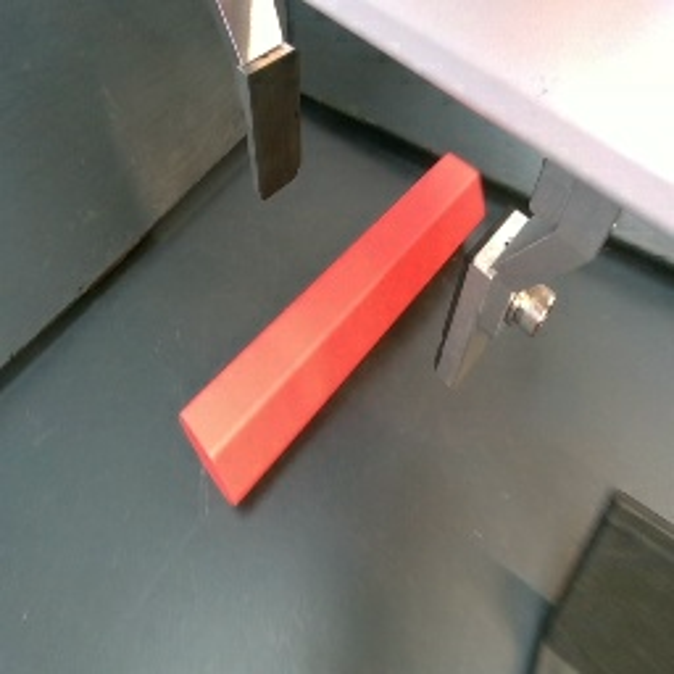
is pixel (311, 143) more distant from the lens than pixel (535, 548)
Reply YES or NO.
=> YES
Taking pixel (301, 396) as the closer one, how much farther is pixel (146, 304) in inches?
=> 1.9in
Say the depth of pixel (530, 451). I need it in inches.
=> 6.2in
Camera-to-pixel (406, 651) range in inches?
=> 5.0in
